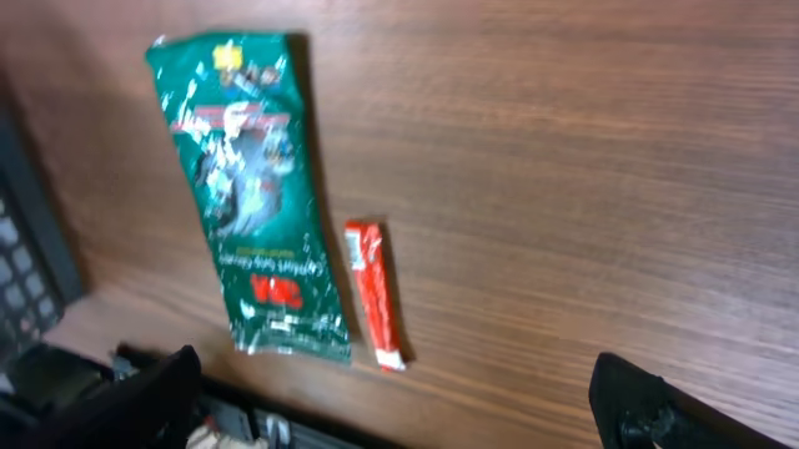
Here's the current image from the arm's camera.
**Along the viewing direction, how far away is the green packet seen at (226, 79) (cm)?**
29.6 cm

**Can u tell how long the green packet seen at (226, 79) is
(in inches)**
11.5 in

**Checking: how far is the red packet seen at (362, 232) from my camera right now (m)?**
0.325 m

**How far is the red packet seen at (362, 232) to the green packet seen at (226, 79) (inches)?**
6.0 in

